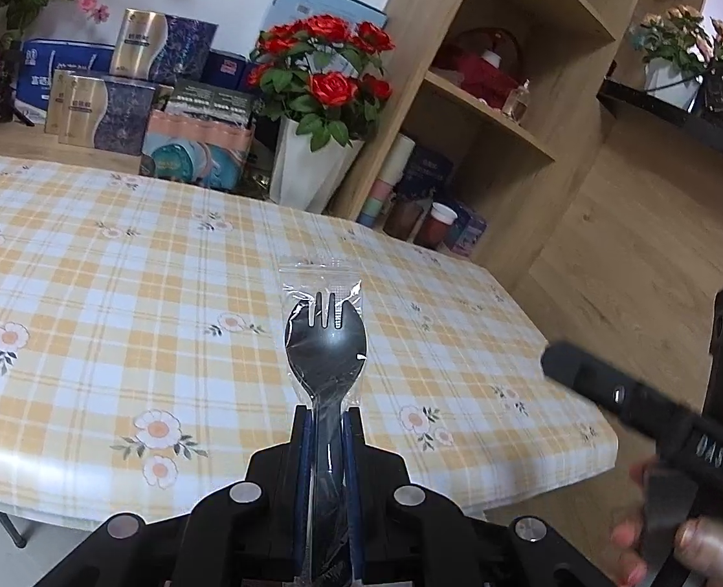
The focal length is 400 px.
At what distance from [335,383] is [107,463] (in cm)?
22.6

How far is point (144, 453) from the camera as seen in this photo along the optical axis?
0.820ft

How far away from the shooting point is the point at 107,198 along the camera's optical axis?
1.665 ft

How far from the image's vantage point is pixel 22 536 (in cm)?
40.5

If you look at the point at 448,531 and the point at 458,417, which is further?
the point at 458,417

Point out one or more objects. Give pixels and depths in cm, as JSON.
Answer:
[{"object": "desk", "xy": [69, 286], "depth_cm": 34.0}, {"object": "wrapped spork", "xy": [323, 364], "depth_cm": 12.2}]

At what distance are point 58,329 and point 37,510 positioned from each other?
17.5cm

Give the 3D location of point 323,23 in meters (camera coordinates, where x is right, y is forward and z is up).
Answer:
(-0.053, 0.564, 0.462)

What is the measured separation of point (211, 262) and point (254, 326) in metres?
0.123

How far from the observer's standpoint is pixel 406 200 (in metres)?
0.922

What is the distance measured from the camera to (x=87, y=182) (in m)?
0.518

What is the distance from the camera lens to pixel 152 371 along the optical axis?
0.315 m

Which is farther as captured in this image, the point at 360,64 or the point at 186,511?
the point at 360,64

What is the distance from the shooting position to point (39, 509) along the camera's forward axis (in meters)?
0.182

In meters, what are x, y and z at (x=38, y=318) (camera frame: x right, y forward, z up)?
(-0.307, 0.289, -0.020)

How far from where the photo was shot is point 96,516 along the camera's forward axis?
0.203 meters

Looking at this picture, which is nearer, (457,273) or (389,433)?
(389,433)

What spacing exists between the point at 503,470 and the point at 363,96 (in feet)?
2.233
